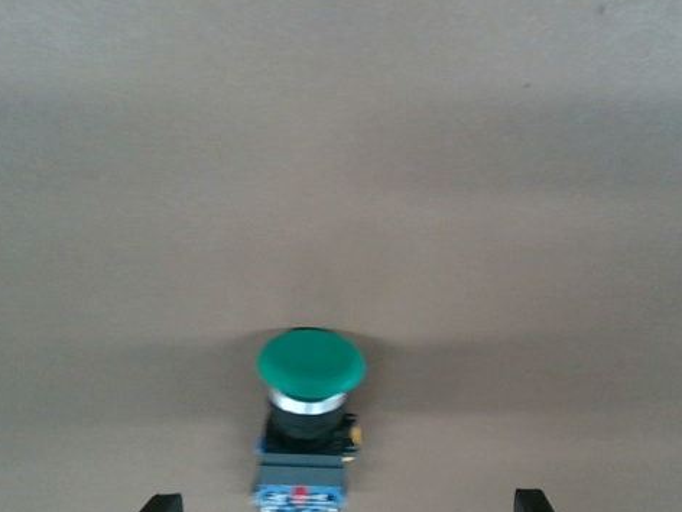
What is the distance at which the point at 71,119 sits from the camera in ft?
0.637

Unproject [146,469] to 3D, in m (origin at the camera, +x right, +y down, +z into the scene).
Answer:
(-0.084, 0.092, 0.243)

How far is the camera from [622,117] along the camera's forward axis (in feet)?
0.641

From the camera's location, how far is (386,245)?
0.211 m

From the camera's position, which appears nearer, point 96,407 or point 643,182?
point 643,182

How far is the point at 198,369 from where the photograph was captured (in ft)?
0.747

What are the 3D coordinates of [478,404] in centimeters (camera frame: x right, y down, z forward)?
(6.0, 6.4, 23.5)

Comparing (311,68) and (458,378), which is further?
(458,378)

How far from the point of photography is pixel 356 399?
0.234 m

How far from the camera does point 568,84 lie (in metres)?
0.192

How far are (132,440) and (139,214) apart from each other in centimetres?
9.9

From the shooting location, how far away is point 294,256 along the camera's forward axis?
212mm

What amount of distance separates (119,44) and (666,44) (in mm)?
182

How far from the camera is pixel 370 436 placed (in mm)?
240

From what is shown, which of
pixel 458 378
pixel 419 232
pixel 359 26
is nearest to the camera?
pixel 359 26

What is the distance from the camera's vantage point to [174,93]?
19.2cm

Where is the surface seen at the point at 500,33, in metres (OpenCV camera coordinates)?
(0.053, -0.073, 0.186)

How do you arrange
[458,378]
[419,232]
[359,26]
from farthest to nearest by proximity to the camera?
[458,378]
[419,232]
[359,26]

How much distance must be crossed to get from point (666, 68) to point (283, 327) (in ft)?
0.553

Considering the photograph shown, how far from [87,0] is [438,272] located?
0.146 metres

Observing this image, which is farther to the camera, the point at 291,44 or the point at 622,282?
the point at 622,282

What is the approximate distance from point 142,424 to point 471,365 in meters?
0.139

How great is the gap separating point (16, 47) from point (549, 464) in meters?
0.262
